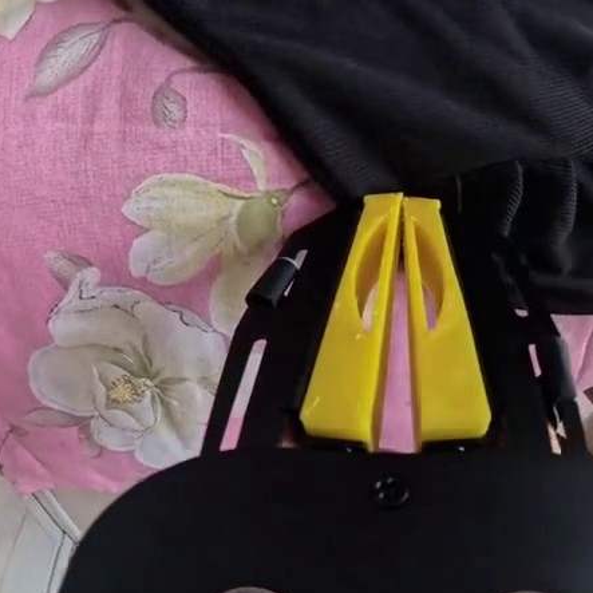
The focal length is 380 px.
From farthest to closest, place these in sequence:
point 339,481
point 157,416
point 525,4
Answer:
1. point 157,416
2. point 525,4
3. point 339,481

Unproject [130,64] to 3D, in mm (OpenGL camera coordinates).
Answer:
(-70, 82, -123)

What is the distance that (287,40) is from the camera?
12.2 cm

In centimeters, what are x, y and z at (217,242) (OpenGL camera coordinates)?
(-3.2, 2.0, -15.3)

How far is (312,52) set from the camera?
0.12m

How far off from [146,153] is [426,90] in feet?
0.38

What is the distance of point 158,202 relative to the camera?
143 mm

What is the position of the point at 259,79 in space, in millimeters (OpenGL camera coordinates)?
(-18, 78, -125)

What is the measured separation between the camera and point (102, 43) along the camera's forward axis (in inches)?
4.72

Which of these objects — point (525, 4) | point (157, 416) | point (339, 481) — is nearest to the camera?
point (339, 481)

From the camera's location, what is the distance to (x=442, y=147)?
137 mm

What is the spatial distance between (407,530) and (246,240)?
124 millimetres

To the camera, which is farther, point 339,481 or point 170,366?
point 170,366

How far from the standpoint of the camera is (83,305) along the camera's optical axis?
0.16 meters

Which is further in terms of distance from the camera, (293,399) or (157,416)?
(157,416)

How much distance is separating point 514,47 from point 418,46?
49 mm

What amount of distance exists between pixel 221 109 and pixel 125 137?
40 millimetres

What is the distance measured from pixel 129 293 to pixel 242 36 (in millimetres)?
113

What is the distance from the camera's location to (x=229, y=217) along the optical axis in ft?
0.49

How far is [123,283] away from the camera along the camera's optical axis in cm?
15.6

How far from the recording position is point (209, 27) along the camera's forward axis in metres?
0.12

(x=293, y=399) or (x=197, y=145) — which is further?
(x=197, y=145)

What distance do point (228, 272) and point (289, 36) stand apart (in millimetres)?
97
